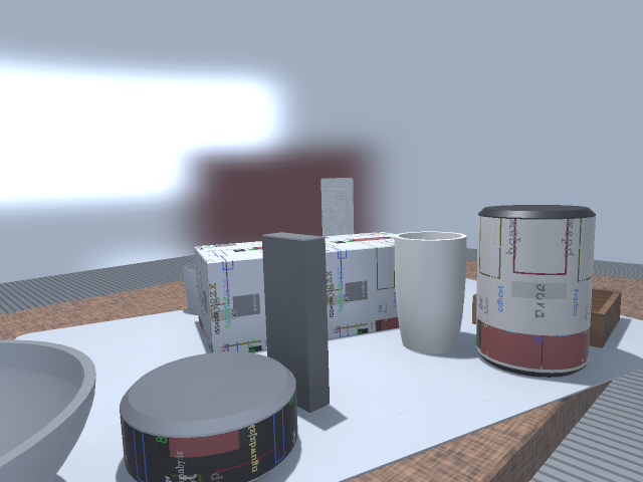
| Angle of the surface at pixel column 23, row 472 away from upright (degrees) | 11 |
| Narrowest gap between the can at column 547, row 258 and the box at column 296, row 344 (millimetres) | 122 |
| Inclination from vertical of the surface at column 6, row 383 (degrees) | 32 |
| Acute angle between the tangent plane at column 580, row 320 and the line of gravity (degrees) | 0 |
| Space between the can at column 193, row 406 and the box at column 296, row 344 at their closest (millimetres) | 12 |
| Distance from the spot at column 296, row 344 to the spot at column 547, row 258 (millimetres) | 165 |
